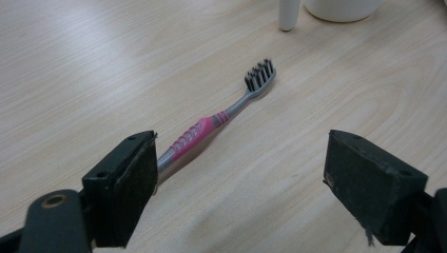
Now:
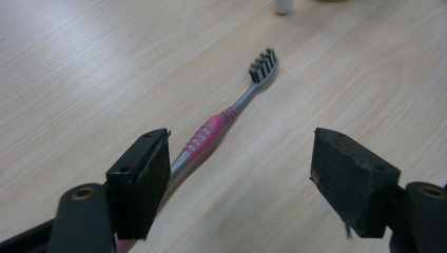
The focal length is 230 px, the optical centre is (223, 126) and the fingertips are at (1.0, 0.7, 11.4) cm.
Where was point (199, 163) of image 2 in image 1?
[184, 163]
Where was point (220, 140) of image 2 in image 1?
[209, 143]
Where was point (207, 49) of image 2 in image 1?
[209, 56]
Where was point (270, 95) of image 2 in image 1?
[264, 104]
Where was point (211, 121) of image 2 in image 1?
[201, 123]
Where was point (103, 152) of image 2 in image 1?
[93, 144]
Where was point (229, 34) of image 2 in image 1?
[232, 45]
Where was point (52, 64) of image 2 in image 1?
[61, 60]
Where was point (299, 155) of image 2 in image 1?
[287, 165]
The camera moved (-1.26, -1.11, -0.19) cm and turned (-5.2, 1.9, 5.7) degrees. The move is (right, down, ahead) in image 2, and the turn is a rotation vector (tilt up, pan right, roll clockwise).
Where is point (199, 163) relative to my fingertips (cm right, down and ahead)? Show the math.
In image 1: (184, 163)
Lens distortion: small
Corrected for the turn = (184, 163) rotated by (5.2, -1.9, -5.7) degrees = (179, 146)
Shift in x = 179 − 199 = -20 px
Pixels from centre = 179 − 223 = -44 px
Depth = (focal length × move right − pixels from centre × move ahead) ÷ shift = (230 × (-1.26) − (-44) × (-0.19)) ÷ (-20) = (-289.8 − 8.36) ÷ (-20) = -298.16 ÷ (-20) = 14.9 cm
Right of the camera = (x − centre x) × depth ÷ focal length = (199 − 223) × 14.9 ÷ 230 = -1.6 cm
Down from the camera = (y − centre y) × depth ÷ focal length = (163 − 126) × 14.9 ÷ 230 = 2.4 cm
From the fingertips = (right, down, depth) − fingertips = (-1.6, 2.4, 14.9) − (1.0, 0.7, 11.4) = (-2.6, 1.7, 3.5) cm
Between the fingers? no
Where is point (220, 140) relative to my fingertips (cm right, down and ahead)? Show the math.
In image 1: (209, 143)
Lens distortion: small
Corrected for the turn = (209, 143) rotated by (5.2, -1.9, -5.7) degrees = (202, 124)
Shift in x = 202 − 220 = -18 px
Pixels from centre = 202 − 223 = -21 px
Depth = (focal length × move right − pixels from centre × move ahead) ÷ shift = (230 × (-1.26) − (-21) × (-0.19)) ÷ (-18) = (-289.8 − 3.99) ÷ (-18) = -293.79 ÷ (-18) = 16.3 cm
Right of the camera = (x − centre x) × depth ÷ focal length = (220 − 223) × 16.3 ÷ 230 = -0.2 cm
Down from the camera = (y − centre y) × depth ÷ focal length = (140 − 126) × 16.3 ÷ 230 = 1.0 cm
From the fingertips = (right, down, depth) − fingertips = (-0.2, 1.0, 16.3) − (1.0, 0.7, 11.4) = (-1.2, 0.3, 4.9) cm
Between the fingers? no
